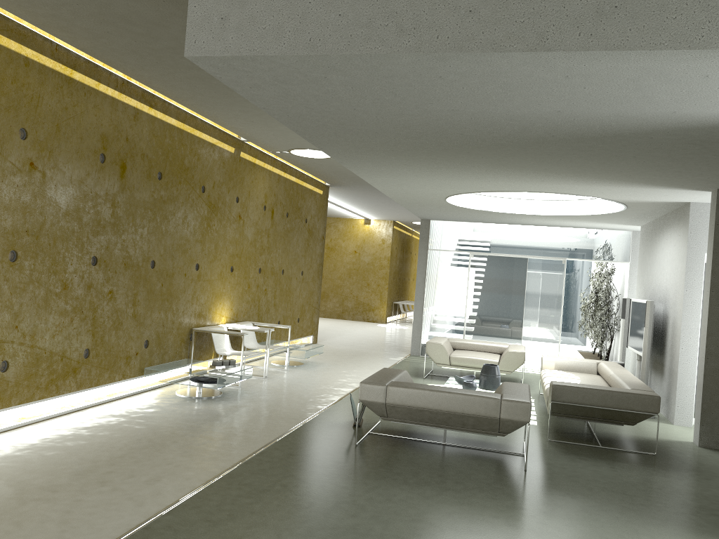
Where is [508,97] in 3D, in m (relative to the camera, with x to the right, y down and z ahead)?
(0.93, -1.08, 3.90)

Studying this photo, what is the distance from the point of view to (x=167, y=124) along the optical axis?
23.2 feet

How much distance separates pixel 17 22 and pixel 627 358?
10.6 metres

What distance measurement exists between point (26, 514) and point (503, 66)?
3.68 m

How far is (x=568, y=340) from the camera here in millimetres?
17408

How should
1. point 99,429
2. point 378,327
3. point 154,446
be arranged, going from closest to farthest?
point 154,446 < point 99,429 < point 378,327

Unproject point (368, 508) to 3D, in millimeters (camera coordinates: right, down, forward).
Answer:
(57, 1562, 4069)

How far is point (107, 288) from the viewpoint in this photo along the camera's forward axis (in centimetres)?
627

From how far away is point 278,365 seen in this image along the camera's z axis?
973cm

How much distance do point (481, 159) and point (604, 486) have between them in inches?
120

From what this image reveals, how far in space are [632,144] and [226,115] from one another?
4650 millimetres

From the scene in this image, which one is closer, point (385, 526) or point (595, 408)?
point (385, 526)

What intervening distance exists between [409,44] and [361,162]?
10.9 feet

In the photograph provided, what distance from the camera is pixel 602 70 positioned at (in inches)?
130

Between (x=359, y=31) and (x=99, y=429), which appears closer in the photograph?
(x=359, y=31)

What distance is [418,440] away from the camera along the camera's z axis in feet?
19.3

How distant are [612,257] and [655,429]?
4.89 meters

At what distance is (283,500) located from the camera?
4.09 m

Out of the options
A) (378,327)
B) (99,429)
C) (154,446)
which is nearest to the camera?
(154,446)

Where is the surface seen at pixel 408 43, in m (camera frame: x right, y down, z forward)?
(0.26, -1.19, 3.27)

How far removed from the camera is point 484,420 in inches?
208

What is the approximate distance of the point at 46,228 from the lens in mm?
5401

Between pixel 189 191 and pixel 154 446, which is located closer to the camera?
pixel 154 446
